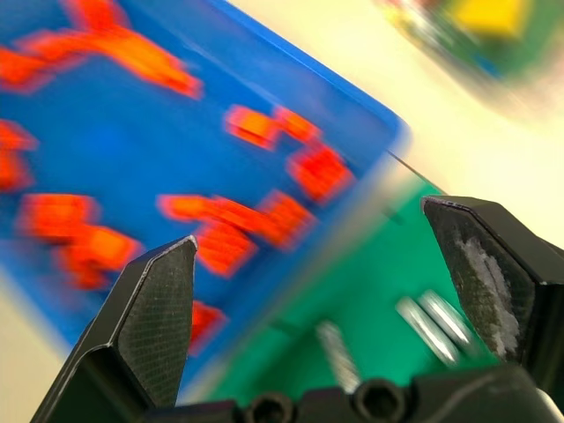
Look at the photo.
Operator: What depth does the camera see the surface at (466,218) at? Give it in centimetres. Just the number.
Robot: 7.7
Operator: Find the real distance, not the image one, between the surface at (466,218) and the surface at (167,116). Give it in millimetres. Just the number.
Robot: 258
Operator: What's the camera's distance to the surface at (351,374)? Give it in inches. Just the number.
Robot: 8.1
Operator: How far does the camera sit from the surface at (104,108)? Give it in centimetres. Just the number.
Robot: 27.6
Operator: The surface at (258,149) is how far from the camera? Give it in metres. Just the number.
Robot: 0.288
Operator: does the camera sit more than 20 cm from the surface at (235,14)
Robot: yes
